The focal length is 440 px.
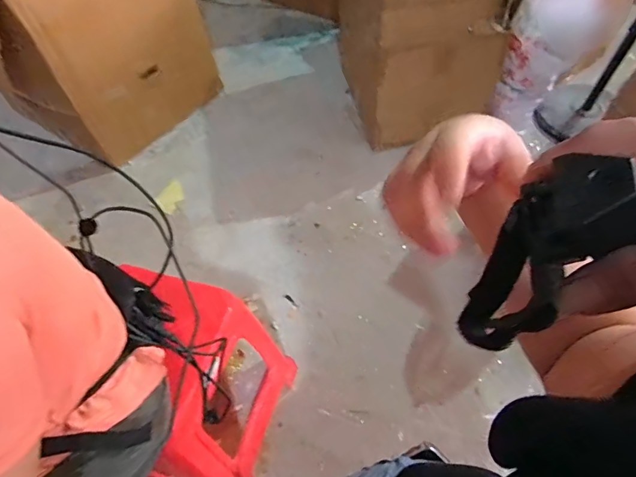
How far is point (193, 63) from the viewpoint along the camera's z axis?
1.746 m

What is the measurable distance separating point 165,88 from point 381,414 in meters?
1.388

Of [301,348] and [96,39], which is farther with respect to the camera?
[96,39]

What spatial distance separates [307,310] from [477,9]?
1.006 meters

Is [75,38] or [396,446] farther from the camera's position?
[75,38]

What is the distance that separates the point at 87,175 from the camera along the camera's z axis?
5.444 feet

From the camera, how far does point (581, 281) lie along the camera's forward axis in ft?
0.602

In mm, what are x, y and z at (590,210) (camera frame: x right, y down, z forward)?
(102, -11, 158)

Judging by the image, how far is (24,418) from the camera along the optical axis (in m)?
0.383

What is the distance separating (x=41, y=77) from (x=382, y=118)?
114.4cm

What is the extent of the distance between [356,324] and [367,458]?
14.04 inches

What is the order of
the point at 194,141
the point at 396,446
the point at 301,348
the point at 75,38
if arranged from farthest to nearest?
the point at 194,141 → the point at 75,38 → the point at 301,348 → the point at 396,446

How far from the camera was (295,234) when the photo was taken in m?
1.457

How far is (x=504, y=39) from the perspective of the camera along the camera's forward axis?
1.330 m

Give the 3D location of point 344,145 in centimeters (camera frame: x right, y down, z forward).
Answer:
(10.5, -35.5, 166.6)

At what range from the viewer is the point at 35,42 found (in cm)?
138.2

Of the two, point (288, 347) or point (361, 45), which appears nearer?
point (288, 347)

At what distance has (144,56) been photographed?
1.594 m

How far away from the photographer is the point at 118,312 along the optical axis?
59.2cm

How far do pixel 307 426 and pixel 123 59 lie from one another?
1.339 meters

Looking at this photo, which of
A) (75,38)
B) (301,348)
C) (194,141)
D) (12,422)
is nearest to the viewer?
(12,422)

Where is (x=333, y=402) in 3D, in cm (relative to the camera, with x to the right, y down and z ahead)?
(4.4, 44.2, 118.0)

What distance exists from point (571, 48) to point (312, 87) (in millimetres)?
1095
